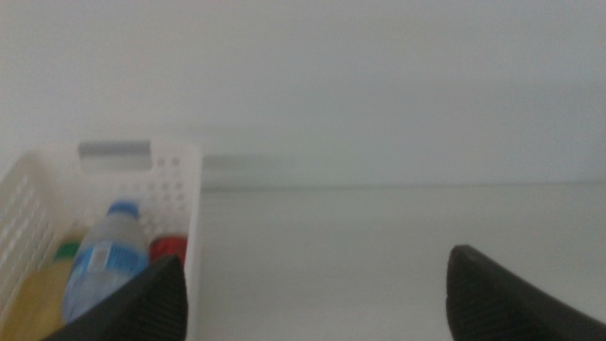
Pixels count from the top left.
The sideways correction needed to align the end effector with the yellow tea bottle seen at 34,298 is 11 in to the left.
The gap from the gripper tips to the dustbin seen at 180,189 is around 16 in.
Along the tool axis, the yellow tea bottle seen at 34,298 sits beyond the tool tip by 10 in.
